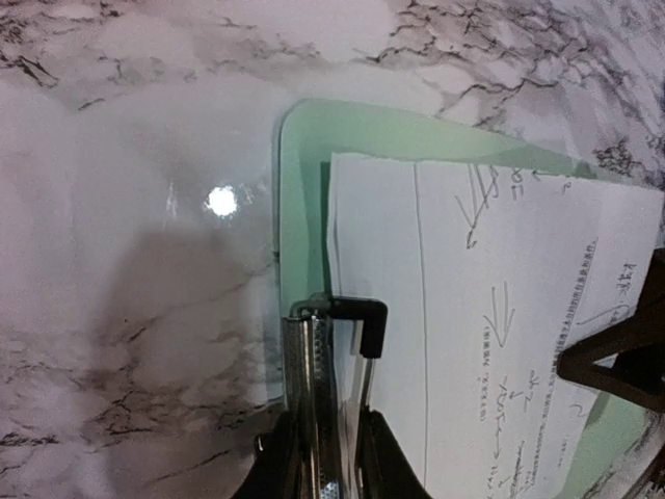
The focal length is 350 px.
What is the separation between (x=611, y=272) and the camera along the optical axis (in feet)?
0.406

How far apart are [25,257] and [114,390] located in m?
0.046

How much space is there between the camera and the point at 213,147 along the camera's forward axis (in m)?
0.094

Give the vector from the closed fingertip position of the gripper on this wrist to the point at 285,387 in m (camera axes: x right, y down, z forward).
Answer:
(-0.014, -0.010, 0.007)

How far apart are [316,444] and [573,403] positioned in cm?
14.9

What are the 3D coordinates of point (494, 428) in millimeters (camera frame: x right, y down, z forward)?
(70, 78, 125)

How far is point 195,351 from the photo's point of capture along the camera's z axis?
9.1cm

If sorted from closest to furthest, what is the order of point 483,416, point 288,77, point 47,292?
point 47,292 < point 288,77 < point 483,416

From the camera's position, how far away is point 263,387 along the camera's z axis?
97mm

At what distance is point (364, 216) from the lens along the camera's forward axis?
0.107m

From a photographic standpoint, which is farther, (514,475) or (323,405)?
(514,475)

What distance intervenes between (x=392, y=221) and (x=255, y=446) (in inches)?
3.25

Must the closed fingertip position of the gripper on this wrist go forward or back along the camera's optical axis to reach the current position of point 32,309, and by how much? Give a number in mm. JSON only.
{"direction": "back", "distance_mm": 18}

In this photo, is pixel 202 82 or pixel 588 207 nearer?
pixel 202 82

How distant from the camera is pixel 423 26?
0.401 ft

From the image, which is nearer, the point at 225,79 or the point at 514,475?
the point at 225,79

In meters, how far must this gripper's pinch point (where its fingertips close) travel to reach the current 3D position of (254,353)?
0.031

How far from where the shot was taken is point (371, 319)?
0.097 metres

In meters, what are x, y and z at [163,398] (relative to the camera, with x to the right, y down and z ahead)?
(-0.048, 0.044, 0.087)

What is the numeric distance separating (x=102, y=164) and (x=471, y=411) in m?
0.152

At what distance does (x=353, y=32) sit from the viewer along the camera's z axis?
0.111 m

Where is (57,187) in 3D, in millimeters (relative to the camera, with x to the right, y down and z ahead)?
(-76, -16, 79)

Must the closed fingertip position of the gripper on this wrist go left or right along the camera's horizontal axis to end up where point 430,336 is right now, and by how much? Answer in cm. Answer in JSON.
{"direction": "right", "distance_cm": 3.4}

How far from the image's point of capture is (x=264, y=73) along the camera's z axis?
0.100 metres

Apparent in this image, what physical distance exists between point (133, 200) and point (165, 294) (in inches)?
1.08

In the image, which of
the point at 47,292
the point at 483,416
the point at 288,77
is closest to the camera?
the point at 47,292
